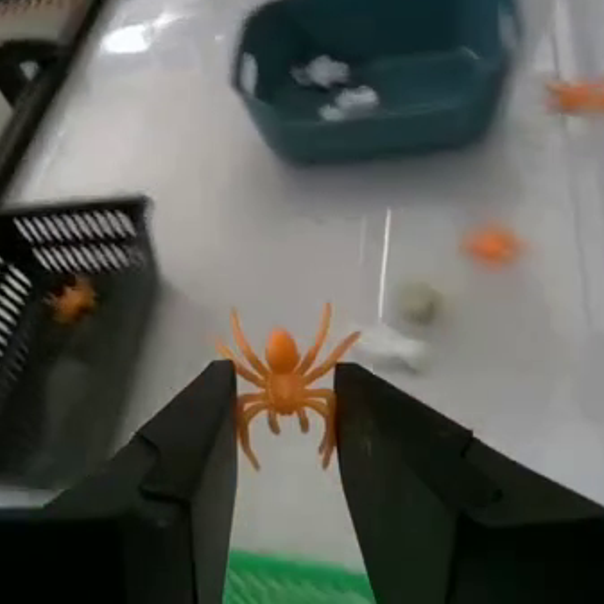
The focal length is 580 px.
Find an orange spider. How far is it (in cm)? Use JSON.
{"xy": [76, 302], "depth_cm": 33.9}
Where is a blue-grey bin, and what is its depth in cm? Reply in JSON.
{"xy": [418, 24], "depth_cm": 36.1}
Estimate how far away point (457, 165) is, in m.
0.322
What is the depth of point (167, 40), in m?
0.484
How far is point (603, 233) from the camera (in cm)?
27.3
